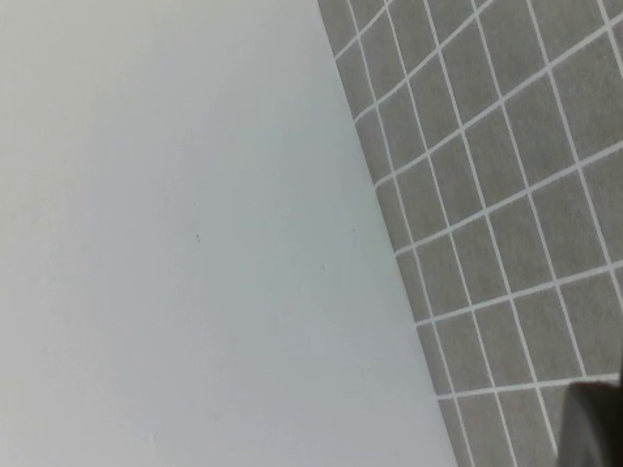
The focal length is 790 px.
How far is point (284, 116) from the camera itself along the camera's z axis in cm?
59.7

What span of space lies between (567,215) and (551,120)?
5.2 cm

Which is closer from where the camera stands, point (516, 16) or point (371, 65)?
point (516, 16)

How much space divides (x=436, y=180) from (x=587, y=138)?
0.15 m

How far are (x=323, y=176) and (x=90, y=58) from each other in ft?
0.60

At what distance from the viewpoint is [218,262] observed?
21.19 inches

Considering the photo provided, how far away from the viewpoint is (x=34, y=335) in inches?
18.47

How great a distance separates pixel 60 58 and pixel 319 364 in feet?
0.88

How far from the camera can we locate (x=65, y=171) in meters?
0.51

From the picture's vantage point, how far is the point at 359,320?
22.74 inches

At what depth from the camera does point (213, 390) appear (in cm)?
51.3

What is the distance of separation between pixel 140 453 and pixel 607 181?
0.31 m

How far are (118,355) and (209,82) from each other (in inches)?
8.21

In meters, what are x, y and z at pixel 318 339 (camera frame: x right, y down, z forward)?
(0.005, 0.076, 0.558)

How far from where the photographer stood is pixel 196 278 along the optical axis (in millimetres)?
527

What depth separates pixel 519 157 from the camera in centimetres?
45.0

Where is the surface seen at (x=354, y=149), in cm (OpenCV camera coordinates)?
(3.4, -6.6, 61.9)

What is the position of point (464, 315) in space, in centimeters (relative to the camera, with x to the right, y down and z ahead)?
(10.5, 5.6, 53.8)

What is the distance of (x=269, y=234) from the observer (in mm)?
563
